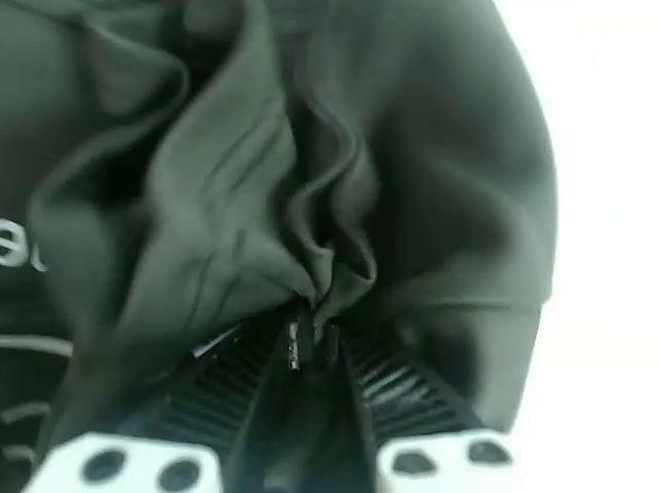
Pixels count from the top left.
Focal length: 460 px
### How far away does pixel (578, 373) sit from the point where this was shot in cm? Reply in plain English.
16.1 centimetres.

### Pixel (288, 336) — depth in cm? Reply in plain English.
The depth is 11.8 centimetres.

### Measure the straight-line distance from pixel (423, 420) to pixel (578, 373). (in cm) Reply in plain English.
Somewhere around 10.2 centimetres.

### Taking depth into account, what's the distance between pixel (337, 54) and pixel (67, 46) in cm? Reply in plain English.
They're about 7.0 centimetres apart.

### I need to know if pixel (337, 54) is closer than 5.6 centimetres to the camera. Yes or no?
no

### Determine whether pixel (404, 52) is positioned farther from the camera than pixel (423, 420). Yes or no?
yes

